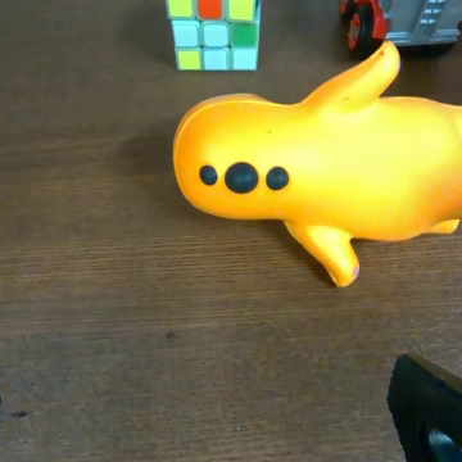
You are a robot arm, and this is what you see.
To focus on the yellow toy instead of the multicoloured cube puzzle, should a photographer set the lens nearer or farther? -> nearer
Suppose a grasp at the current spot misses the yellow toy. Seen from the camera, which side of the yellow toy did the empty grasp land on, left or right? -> left
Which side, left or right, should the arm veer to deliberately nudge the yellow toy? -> right
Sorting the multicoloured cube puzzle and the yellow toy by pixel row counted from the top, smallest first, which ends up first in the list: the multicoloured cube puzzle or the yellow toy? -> the multicoloured cube puzzle
